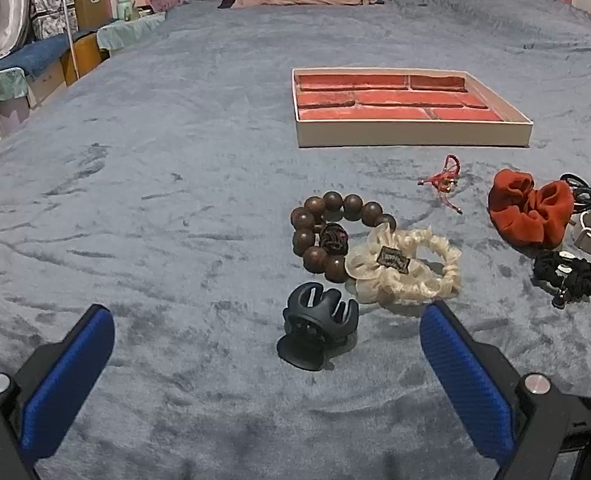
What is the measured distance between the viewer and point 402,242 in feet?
0.92

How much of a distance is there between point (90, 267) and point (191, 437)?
18.4 cm

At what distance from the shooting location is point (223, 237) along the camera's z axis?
0.33 meters

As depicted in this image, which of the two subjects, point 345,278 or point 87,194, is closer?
point 345,278

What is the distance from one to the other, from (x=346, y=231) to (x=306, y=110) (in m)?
0.27

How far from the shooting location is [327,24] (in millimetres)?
1061

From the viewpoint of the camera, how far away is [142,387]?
0.22 m

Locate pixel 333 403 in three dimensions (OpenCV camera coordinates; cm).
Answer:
(2.4, 9.9, 21.2)

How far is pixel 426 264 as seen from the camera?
0.30 meters

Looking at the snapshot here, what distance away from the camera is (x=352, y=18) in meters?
1.17

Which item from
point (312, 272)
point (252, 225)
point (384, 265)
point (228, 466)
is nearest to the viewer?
point (228, 466)

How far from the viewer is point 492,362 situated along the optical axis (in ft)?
0.27

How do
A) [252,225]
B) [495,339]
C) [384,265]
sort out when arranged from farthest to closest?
[252,225] > [384,265] > [495,339]

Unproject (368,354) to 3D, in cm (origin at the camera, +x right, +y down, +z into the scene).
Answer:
(4.8, 7.6, 23.9)

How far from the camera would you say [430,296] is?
0.24 meters

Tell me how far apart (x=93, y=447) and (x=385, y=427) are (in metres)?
0.17

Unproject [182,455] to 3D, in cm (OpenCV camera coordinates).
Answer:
(-6.1, 12.6, 18.4)

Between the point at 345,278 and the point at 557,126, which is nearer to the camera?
the point at 345,278

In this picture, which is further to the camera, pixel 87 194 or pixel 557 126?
pixel 557 126

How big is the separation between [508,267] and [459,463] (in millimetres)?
182

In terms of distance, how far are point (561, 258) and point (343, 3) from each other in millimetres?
1621

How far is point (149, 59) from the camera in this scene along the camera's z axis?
822 mm

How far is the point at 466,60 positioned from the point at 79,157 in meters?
0.86
